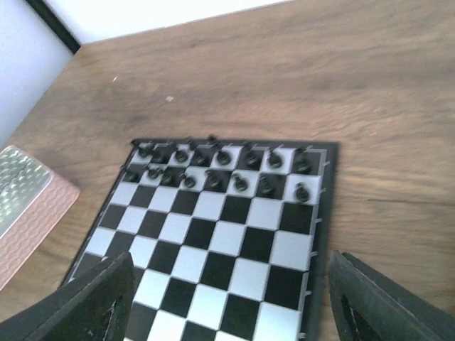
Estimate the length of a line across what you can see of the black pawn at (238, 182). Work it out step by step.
Real size ≈ 2.0 cm
Edge pixels: (232, 176), (245, 189)
Size in the image = sqrt((245 - 232)^2 + (189 - 176)^2) = 18 px
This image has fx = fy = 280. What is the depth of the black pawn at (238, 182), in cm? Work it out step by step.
Distance from the camera = focal length * real size / size in the image = 280 * 2.0 / 18 = 31.1 cm
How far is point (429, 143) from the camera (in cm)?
27.9
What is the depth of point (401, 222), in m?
0.25
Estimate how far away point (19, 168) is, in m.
0.49
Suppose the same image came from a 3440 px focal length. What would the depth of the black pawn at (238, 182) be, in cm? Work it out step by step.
Distance from the camera = focal length * real size / size in the image = 3440 * 2.0 / 18 = 382.2 cm
